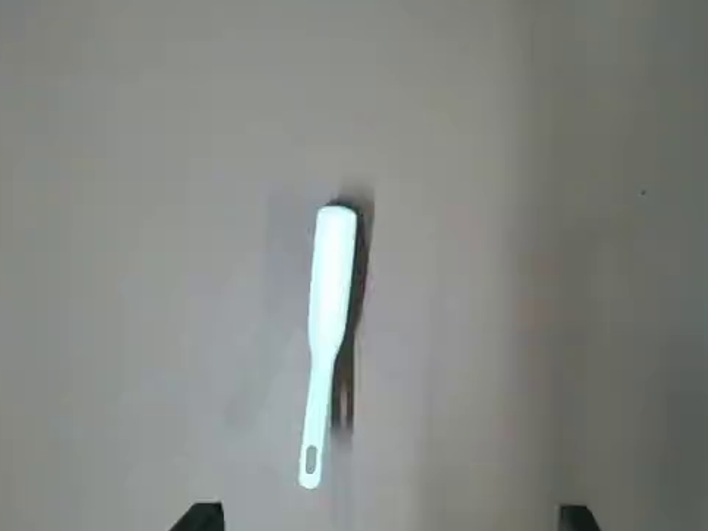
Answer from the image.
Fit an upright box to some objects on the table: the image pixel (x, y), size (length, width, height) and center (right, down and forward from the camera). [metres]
1. white plastic spatula: [335, 234]; [0.273, 0.040, 0.084]; [-0.028, 0.079, 0.581] m

